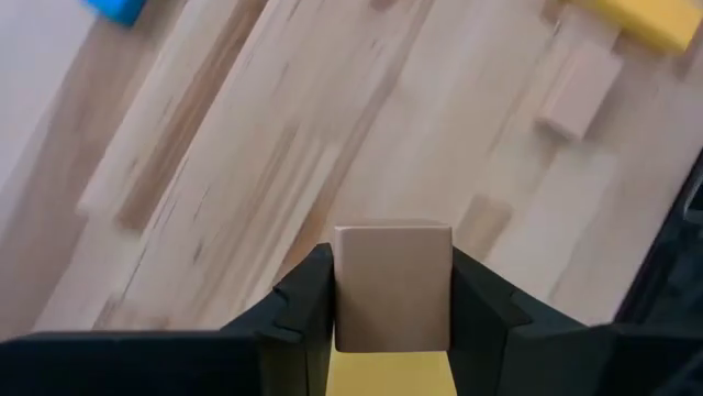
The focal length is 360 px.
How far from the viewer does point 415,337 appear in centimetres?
8.7

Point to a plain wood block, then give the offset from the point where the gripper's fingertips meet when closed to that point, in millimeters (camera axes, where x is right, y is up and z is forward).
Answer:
[392,279], offset (-1, 0, -23)

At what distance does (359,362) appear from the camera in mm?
240

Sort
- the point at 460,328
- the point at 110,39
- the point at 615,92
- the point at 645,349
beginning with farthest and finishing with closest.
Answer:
1. the point at 615,92
2. the point at 110,39
3. the point at 460,328
4. the point at 645,349

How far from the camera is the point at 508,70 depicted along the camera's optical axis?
245 millimetres

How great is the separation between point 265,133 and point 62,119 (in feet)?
0.417

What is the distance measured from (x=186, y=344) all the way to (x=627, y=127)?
0.312 meters

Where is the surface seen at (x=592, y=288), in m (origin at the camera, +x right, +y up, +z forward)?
(0.171, -0.063, 0.253)

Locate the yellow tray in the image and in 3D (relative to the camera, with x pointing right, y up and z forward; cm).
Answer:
(392, 373), at (2.7, -11.8, 24.2)

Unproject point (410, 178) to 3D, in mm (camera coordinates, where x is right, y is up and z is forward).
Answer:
(38, 15, 241)

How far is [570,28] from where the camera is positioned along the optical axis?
0.248 metres

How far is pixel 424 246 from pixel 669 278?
10.59 inches

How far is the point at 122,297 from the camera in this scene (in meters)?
0.228

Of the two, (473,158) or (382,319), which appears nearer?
(382,319)

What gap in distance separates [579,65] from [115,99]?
0.305 meters

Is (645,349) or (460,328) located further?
(460,328)

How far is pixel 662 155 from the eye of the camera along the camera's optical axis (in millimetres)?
255

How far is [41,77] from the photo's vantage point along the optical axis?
0.725 feet

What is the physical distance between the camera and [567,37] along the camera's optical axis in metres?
0.248
